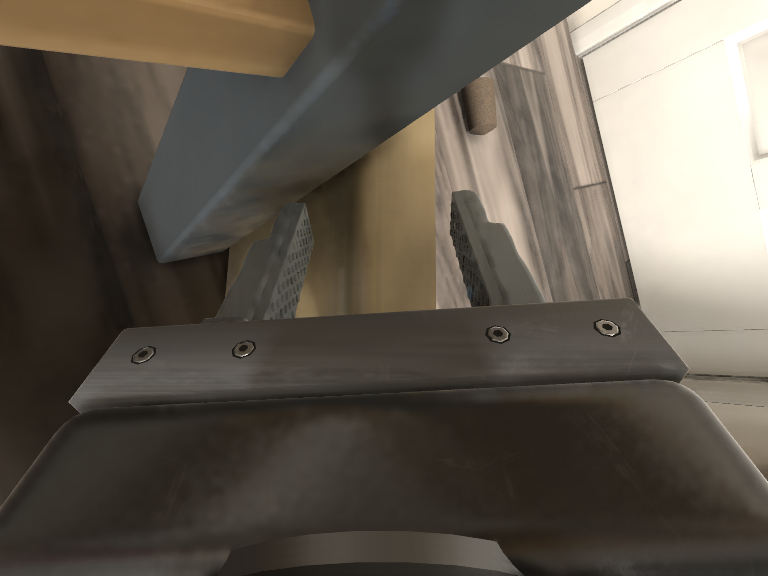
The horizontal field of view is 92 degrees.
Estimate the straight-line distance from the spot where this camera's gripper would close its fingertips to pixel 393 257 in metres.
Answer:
0.018

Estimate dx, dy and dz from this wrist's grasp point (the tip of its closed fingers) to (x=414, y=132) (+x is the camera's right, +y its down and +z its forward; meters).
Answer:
(0.016, -0.044, 0.016)

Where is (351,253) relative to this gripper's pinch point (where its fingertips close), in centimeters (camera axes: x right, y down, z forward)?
(-1.2, 1.6, -0.4)

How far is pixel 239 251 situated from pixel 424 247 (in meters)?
0.166

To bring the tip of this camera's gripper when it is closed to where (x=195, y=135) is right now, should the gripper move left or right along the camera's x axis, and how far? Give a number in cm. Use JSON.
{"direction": "left", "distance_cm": 7.6}

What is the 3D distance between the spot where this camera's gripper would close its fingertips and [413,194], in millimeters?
22

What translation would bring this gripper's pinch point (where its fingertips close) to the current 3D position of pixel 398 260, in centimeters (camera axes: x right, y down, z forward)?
(0.8, 1.9, 0.1)

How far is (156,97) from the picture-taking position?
0.947ft

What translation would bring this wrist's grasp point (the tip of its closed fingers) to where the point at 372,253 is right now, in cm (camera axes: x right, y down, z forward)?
(-0.3, 1.6, -0.6)

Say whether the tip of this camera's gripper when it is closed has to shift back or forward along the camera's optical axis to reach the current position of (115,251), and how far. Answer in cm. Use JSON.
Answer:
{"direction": "forward", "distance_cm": 9.9}

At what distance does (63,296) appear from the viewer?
24.0cm

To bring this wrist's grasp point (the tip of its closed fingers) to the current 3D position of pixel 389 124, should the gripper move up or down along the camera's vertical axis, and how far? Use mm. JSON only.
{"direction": "up", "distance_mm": 24}

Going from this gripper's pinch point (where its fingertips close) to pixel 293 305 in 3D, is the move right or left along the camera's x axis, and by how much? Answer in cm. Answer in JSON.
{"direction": "left", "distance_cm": 3.0}

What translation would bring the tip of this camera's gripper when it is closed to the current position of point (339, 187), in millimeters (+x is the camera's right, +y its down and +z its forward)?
(-19, -16, 11)

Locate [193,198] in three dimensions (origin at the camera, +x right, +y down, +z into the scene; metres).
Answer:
(-0.090, -0.042, 0.175)

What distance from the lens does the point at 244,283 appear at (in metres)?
0.113

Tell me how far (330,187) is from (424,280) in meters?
0.064

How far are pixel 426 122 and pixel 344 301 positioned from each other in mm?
98

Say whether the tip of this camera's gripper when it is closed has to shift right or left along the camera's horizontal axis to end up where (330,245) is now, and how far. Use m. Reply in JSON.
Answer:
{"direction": "left", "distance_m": 0.023}

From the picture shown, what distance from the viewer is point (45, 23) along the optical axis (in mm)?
61
